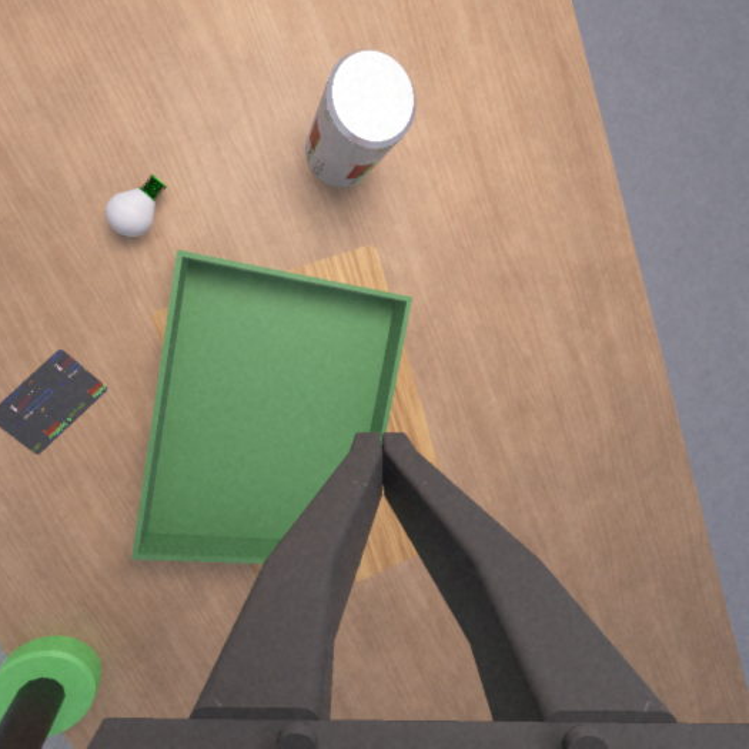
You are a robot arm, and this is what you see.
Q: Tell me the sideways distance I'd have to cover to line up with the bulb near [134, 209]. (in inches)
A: The off-center distance of the bulb near [134, 209] from the gripper centerline is 7.5 inches to the left.
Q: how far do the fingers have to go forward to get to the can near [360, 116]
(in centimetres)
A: Measured along the approach axis, the fingertips are short of the can near [360, 116] by 15.8 centimetres.
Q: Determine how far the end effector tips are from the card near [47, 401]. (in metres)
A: From the fingertips, the distance to the card near [47, 401] comes to 0.355 metres.
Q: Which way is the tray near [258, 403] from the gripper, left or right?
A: To center on the tray near [258, 403], the arm must translate left.
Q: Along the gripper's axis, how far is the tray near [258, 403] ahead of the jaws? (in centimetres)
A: The gripper's remaining advance to be level with the tray near [258, 403] is 24.8 centimetres.
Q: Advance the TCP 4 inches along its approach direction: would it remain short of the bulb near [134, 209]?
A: Yes
